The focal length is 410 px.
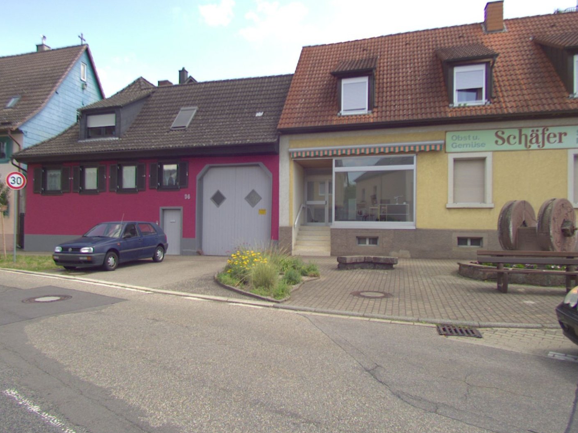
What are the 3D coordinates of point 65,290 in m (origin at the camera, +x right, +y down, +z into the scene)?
(-4.83, 1.56, 8.53)

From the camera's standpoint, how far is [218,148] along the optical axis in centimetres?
1605

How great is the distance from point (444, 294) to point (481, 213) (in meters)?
7.33

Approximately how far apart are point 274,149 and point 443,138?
5930 millimetres

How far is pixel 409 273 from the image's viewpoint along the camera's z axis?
10.9 meters

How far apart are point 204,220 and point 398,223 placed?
7.68m

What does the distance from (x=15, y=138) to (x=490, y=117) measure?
21.0 metres

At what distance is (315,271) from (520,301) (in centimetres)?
452

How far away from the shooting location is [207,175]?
1703 cm

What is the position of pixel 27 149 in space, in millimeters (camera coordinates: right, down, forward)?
(-12562, -3159, 18850)

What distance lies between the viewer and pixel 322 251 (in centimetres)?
1575

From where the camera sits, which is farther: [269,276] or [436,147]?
[436,147]

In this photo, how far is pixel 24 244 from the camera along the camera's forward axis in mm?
18916

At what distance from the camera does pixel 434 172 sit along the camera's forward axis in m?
14.7

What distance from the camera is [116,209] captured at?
17775mm

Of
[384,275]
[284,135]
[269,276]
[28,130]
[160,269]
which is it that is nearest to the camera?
[269,276]

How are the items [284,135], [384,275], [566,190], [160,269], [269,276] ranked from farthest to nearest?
[284,135]
[566,190]
[160,269]
[384,275]
[269,276]

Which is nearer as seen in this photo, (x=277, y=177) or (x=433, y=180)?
(x=433, y=180)

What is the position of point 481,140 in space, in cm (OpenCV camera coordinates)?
(641, -249, 1436)

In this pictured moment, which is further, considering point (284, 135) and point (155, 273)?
point (284, 135)

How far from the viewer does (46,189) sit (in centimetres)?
1886

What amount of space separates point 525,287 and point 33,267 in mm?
13557

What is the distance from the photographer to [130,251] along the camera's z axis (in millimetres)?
12298
